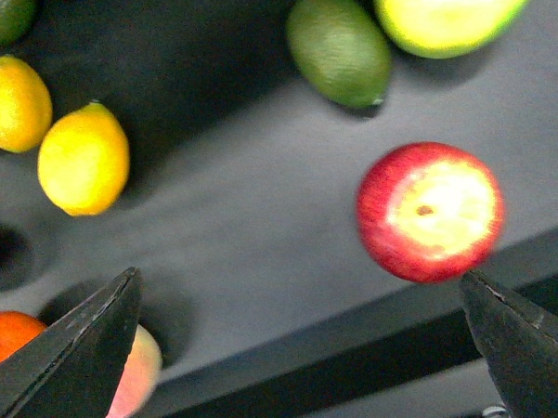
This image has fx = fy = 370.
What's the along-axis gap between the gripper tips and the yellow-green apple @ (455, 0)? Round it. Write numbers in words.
Fourteen centimetres.
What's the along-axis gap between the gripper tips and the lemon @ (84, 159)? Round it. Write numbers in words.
Eighteen centimetres.
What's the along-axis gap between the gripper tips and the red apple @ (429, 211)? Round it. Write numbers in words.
Nine centimetres.
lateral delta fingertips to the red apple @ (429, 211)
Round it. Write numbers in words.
Right: seven centimetres.
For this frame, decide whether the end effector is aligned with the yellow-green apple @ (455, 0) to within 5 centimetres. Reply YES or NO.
NO.
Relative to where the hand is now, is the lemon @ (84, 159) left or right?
Left.
